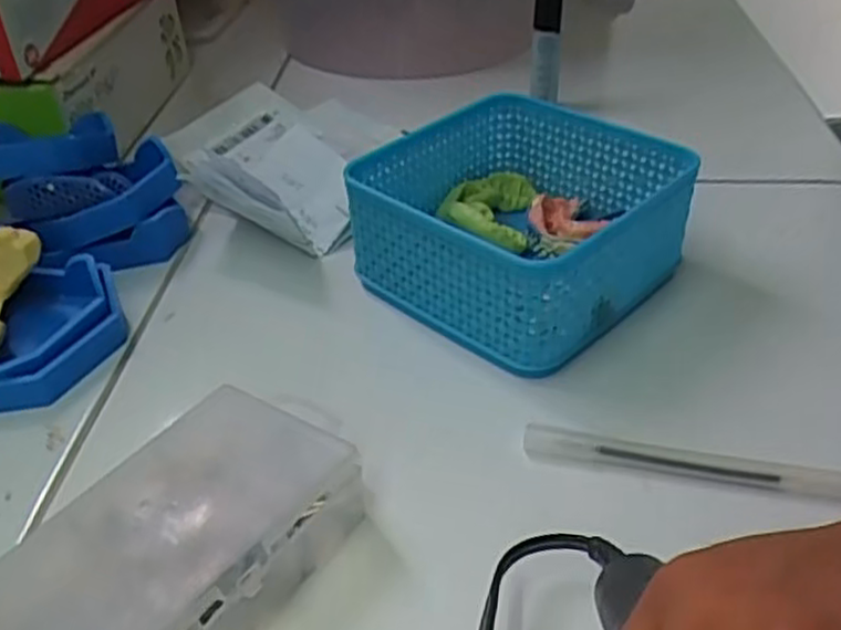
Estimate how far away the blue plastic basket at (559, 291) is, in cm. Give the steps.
Edge pixels: (344, 181), (697, 181)
Physical size ≈ 17.7 cm
Apparent size = 697 − 344 = 353 px
Focal length ≈ 810 px
Depth = focal length × physical size / apparent size = 810 × 17.7 / 353 = 40.6 cm
